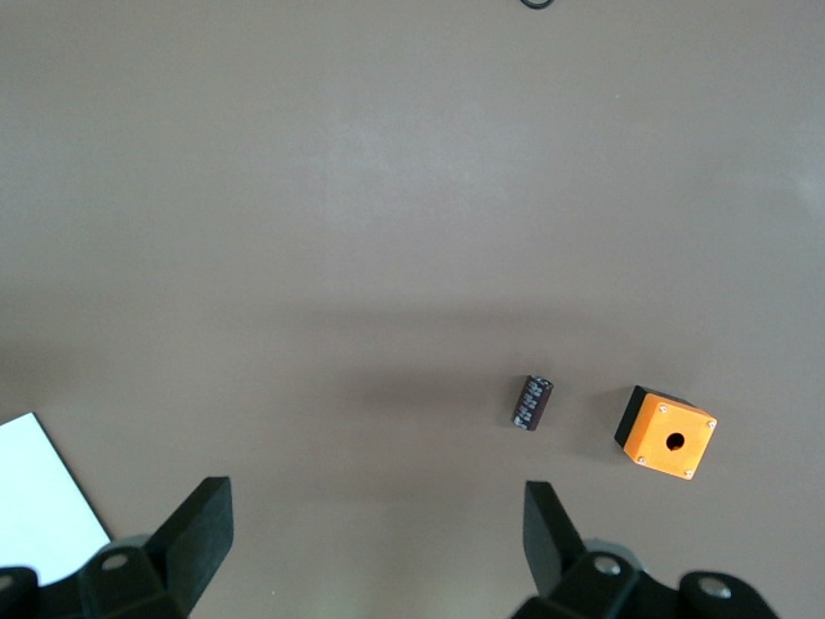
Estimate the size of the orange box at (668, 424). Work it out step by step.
True size: about 8.2 cm
Edge pixels: (650, 468), (678, 401)
Size in the image = sqrt((678 - 650)^2 + (468 - 401)^2) = 73 px
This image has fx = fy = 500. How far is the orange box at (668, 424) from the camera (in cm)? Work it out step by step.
Distance from the camera = focal length * true size / size in the image = 500 * 8.2 / 73 = 56.2 cm
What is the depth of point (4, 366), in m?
0.621
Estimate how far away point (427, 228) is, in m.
0.583
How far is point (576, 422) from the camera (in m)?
0.621
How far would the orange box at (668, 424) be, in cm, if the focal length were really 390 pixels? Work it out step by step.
Distance from the camera = focal length * true size / size in the image = 390 * 8.2 / 73 = 43.8 cm
